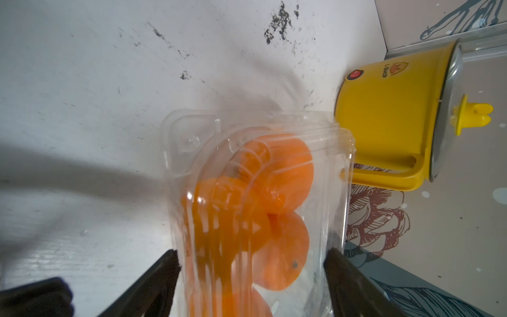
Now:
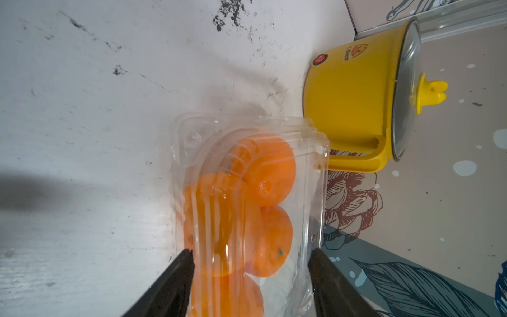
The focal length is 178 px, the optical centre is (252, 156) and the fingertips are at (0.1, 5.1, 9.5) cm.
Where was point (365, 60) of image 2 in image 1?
[405, 78]
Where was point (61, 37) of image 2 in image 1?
[145, 44]
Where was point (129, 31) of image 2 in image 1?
[196, 41]
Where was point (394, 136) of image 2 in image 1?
[433, 156]
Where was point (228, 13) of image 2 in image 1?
[277, 27]
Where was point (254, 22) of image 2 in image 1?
[298, 36]
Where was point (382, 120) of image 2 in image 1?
[422, 139]
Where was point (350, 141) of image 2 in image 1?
[384, 157]
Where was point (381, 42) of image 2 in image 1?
[423, 61]
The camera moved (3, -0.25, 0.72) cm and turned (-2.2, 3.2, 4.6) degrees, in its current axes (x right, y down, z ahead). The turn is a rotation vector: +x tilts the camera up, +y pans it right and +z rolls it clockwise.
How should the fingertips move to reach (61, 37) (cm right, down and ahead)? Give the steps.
In image 1: (145, 44)
Lens distortion: small
Without the rotation = (145, 44) rotated by (2.2, -3.2, -4.6) degrees = (118, 40)
Shift in x = 118 - 61 = 57 px
Pixels from centre = 118 - 252 = -134 px
Depth = (focal length * move right - pixels from centre * move ahead) / shift = (178 * 3 - (-134) * 0.72) / 57 = (534 - (-96.48)) / 57 = 630.48 / 57 = 11.1 cm
Right of the camera ~ -12.0 cm
Down from the camera ~ -7.0 cm
Offset = (right, down, depth) - fingertips = (-12.0, -7.0, 11.1) - (0.1, 5.1, 9.5) = (-12.1, -12.1, 1.6) cm
Between the fingers? no
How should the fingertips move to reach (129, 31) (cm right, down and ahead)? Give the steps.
In image 1: (196, 41)
Lens distortion: small
Without the rotation = (196, 41) rotated by (2.2, -3.2, -4.6) degrees = (173, 34)
Shift in x = 173 - 129 = 44 px
Pixels from centre = 173 - 252 = -79 px
Depth = (focal length * move right - pixels from centre * move ahead) / shift = (178 * 3 - (-79) * 0.72) / 44 = (534 - (-56.88)) / 44 = 590.88 / 44 = 13.4 cm
Right of the camera ~ -9.3 cm
Down from the camera ~ -8.8 cm
Offset = (right, down, depth) - fingertips = (-9.3, -8.8, 13.4) - (0.1, 5.1, 9.5) = (-9.4, -13.9, 3.9) cm
Between the fingers? no
